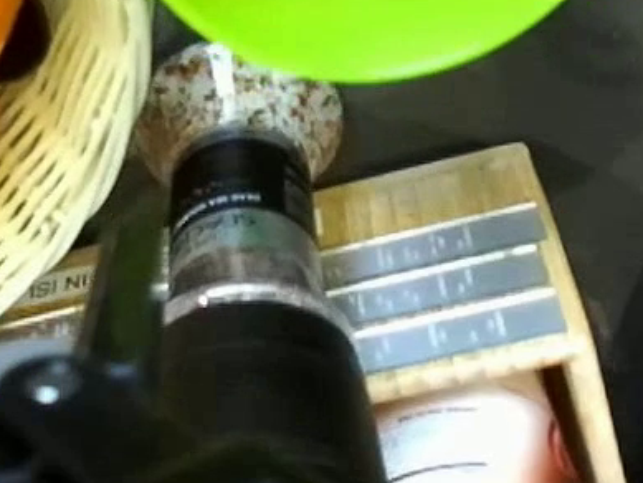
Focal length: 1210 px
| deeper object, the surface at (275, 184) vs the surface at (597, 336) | The surface at (597, 336) |
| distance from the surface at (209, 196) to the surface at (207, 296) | 0.041 m |
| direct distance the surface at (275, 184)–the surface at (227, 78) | 0.040 m |
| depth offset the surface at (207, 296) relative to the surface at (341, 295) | -0.059 m |
